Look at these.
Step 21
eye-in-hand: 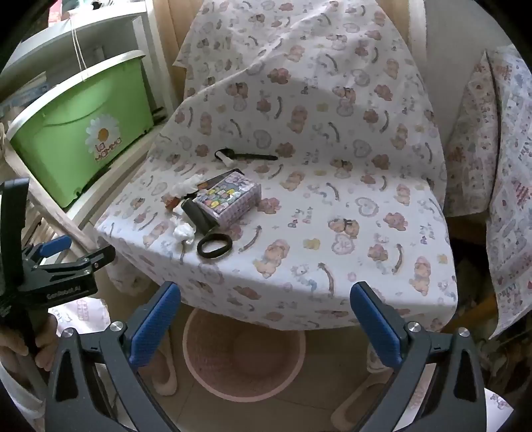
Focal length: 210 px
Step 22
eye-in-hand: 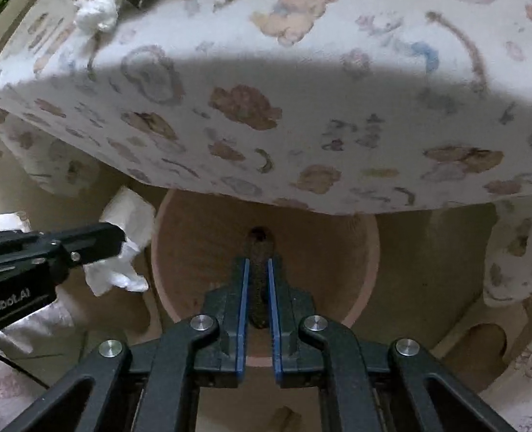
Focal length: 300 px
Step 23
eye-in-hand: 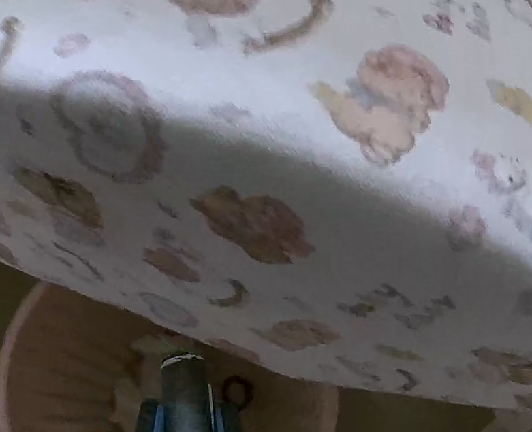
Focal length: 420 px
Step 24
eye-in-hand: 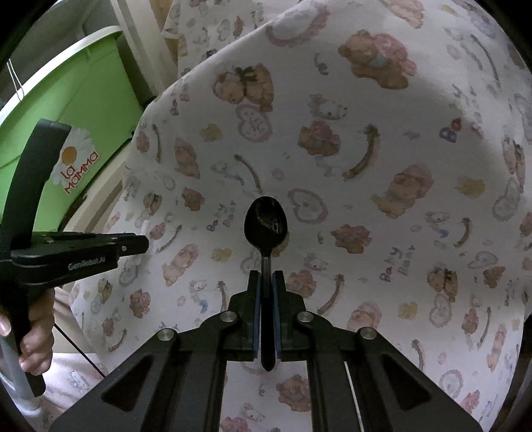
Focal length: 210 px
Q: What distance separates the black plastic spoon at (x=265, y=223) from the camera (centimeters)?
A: 13.8 centimeters
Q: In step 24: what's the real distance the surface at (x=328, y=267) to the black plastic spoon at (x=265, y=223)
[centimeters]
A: 6.4 centimeters
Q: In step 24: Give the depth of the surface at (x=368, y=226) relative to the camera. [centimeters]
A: 13.9 centimeters
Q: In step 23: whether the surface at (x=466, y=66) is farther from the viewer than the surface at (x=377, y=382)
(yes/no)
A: no
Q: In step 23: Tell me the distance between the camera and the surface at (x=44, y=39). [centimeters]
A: 10.4 centimeters
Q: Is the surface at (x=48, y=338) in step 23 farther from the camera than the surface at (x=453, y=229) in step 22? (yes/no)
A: no
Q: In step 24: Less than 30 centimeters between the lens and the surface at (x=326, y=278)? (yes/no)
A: yes
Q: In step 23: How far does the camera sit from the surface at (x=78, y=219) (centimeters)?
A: 14.8 centimeters
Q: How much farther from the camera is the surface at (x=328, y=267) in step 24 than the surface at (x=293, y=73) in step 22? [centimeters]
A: 6.5 centimeters
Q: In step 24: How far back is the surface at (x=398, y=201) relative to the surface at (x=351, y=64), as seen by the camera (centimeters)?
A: 4.5 centimeters
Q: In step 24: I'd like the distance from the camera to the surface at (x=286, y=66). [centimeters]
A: 7.6 centimeters
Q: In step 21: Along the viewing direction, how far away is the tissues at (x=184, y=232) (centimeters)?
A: 23.0 centimeters
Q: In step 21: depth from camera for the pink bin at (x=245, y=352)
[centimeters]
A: 49.4 centimeters
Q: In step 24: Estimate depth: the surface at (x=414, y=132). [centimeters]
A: 7.0 centimeters
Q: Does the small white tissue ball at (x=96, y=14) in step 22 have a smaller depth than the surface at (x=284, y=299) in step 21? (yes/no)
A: yes
